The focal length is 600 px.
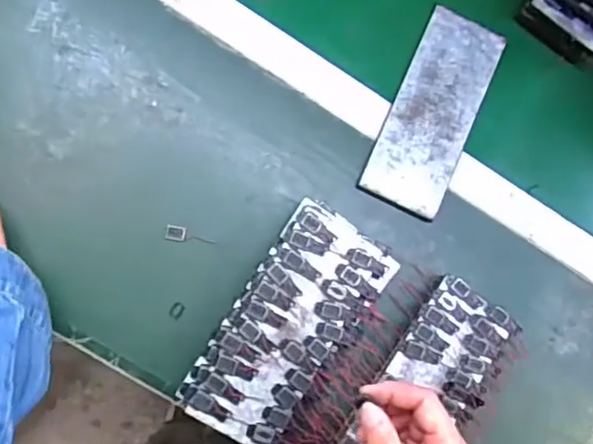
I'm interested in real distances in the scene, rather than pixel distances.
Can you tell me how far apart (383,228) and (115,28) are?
30.7cm

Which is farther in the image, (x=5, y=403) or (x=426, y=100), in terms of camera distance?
(x=426, y=100)

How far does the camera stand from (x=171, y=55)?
552mm

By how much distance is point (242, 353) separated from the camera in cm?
50.5

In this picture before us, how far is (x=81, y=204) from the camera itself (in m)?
0.539

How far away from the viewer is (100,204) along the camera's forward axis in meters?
0.542

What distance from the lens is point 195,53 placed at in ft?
1.817

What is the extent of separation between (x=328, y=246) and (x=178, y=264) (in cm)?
13.7

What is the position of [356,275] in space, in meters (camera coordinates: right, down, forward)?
(0.052, 0.046, 0.522)

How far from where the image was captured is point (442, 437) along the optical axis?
38.7 centimetres

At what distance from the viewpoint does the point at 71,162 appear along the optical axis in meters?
0.541

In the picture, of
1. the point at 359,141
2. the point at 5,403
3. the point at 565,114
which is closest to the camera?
the point at 5,403

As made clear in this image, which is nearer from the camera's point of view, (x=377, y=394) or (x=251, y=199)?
(x=377, y=394)

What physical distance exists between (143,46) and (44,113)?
0.106m

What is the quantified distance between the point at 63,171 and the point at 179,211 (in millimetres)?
106

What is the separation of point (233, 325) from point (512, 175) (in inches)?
15.25

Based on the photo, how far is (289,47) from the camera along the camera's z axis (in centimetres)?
58.1

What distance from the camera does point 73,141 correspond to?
21.33 inches

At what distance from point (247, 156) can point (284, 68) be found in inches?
3.69

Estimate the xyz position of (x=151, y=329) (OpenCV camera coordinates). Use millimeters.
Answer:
(-127, 94, 536)

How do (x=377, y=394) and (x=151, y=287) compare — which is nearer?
(x=377, y=394)

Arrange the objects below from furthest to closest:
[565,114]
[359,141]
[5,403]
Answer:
[565,114] > [359,141] > [5,403]

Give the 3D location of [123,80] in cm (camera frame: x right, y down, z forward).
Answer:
(-15.5, -12.8, 54.8)
